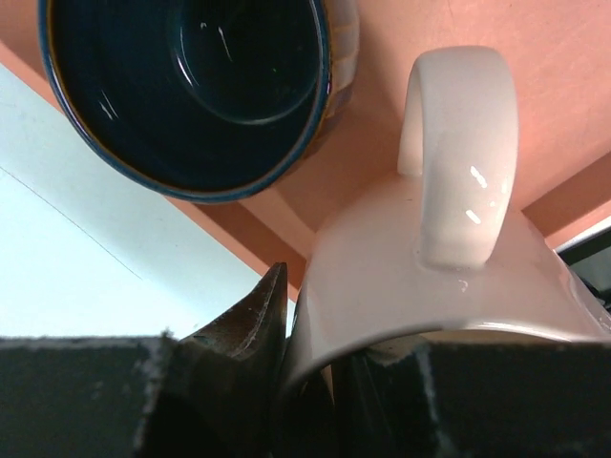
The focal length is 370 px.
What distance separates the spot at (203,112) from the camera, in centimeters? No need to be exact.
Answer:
14
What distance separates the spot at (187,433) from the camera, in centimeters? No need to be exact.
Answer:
3
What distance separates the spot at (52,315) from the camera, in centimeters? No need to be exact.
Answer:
27
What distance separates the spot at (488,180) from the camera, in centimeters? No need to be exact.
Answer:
7
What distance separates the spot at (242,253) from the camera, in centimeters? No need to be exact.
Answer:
17
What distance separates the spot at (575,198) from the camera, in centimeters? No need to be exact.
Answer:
15
